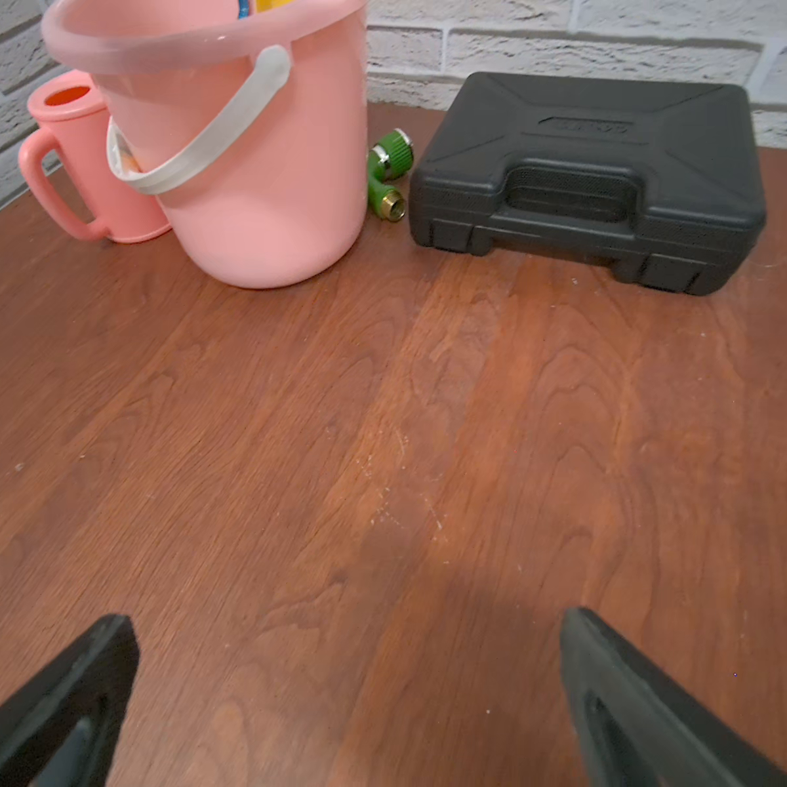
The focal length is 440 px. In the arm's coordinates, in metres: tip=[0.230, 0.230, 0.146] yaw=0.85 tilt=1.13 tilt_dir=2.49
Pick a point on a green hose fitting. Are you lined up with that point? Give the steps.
Green hose fitting: pixel (389, 159)
Going straight down, the gripper lands at: (392, 703)
Gap right in the image ≈ 0.018 m
Gap up in the image ≈ 0.410 m
Image right, in the arm's axes = (cos(yaw), sin(yaw)) = (cos(0.85), sin(0.85)) = (0.660, 0.751)
Image up, in the arm's axes = (-sin(yaw), cos(yaw)) = (-0.751, 0.660)
Move = gap right × image right + gap up × image up = 0.018 × (0.660, 0.751) + 0.410 × (-0.751, 0.660) = (-0.296, 0.284) m
New position = tip + move = (0.230, 0.230) + (-0.296, 0.284) = (-0.066, 0.514) m
Length of the move = √((-0.296)² + 0.284²) = 0.410 m
Lined up (within 0.02 m)? 0.410 ≥ 0.02, so no
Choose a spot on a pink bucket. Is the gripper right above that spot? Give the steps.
Pink bucket: pixel (236, 100)
Going straight down, the gripper lands at: (392, 703)
Gap right in the image ≈ -0.064 m
Gap up in the image ≈ 0.244 m
Image right, in the arm's axes = (cos(yaw), sin(yaw)) = (cos(0.85), sin(0.85)) = (0.660, 0.751)
Image up, in the arm's axes = (-sin(yaw), cos(yaw)) = (-0.751, 0.660)
Move = gap right × image right + gap up × image up = -0.064 × (0.660, 0.751) + 0.244 × (-0.751, 0.660) = (-0.225, 0.113) m
New position = tip + move = (0.230, 0.230) + (-0.225, 0.113) = (0.005, 0.343) m
Length of the move = √((-0.225)² + 0.113²) = 0.252 m
Lined up (within 0.02 m)? 0.252 ≥ 0.02, so no
